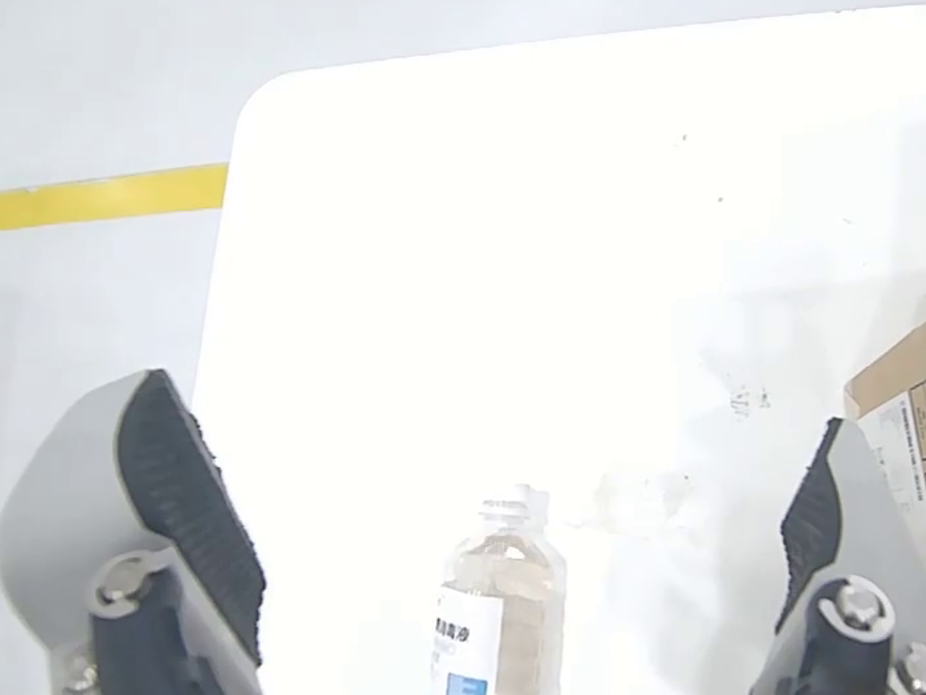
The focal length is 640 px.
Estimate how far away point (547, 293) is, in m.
0.446
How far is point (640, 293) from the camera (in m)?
0.431
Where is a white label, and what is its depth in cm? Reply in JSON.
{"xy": [466, 622], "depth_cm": 35.2}
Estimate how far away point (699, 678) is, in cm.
37.7
